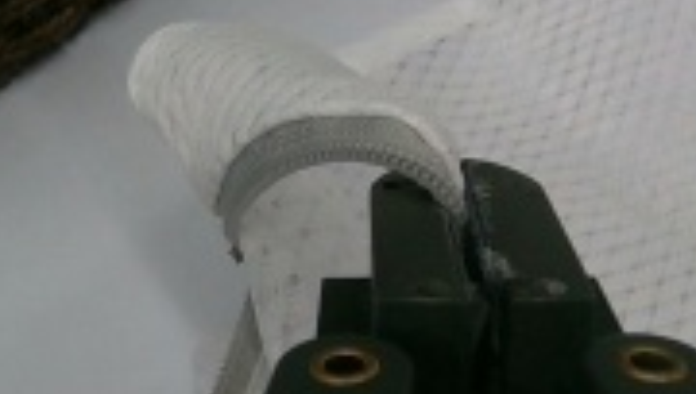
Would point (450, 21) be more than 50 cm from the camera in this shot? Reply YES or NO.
NO

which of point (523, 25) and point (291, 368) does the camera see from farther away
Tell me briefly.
From the camera's viewpoint, the farther of point (523, 25) and point (291, 368) is point (523, 25).

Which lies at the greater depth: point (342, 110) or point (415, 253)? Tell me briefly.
In this photo, of point (342, 110) and point (415, 253), the more distant one is point (342, 110).

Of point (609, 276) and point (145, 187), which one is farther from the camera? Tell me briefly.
Looking at point (145, 187) and point (609, 276), the one further back is point (145, 187).

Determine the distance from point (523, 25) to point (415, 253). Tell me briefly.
A straight line from point (523, 25) to point (415, 253) would be 17 cm long.

